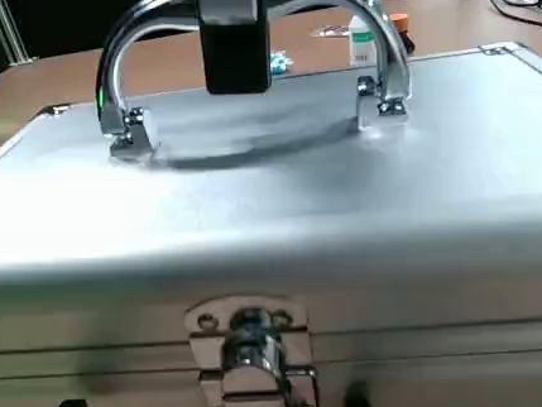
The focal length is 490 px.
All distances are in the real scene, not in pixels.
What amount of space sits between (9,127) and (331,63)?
536 mm

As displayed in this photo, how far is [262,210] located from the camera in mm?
134

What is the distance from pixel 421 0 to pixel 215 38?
116.5 centimetres

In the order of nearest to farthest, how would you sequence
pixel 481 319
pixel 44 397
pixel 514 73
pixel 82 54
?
pixel 481 319 < pixel 44 397 < pixel 514 73 < pixel 82 54

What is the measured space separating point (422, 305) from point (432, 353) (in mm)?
18

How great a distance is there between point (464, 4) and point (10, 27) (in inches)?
41.33

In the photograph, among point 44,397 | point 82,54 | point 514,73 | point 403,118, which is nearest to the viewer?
point 44,397

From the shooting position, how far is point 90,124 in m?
0.219

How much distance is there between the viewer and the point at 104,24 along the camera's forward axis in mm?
1256

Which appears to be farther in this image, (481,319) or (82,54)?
(82,54)

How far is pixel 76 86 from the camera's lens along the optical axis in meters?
0.959

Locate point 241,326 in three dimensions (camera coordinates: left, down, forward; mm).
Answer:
(8, 32, 124)

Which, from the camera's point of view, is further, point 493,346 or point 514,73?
point 514,73

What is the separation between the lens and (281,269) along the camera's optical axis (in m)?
0.119

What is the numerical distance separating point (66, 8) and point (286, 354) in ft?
4.343

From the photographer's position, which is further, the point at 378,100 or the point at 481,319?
the point at 378,100

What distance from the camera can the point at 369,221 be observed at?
0.124 m

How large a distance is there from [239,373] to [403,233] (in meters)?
0.053

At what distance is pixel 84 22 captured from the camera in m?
1.248

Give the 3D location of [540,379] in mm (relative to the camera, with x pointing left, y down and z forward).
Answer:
(-73, 48, 133)

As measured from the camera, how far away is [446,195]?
12.9 cm

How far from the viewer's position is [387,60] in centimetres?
16.6

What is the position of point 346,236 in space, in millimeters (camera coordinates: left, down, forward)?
(-19, 8, 121)
